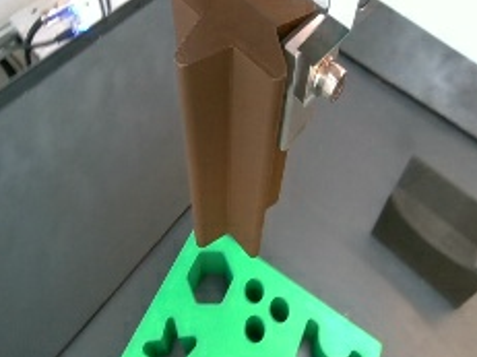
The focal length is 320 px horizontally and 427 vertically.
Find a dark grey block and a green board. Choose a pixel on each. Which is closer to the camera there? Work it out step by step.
Dark grey block: at (432, 225), depth ≈ 44.4 cm
Green board: at (255, 331), depth ≈ 37.1 cm
Depths: 37.1 < 44.4
Closer: green board
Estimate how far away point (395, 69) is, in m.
0.573
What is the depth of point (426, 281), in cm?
41.4
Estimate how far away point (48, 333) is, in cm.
37.4
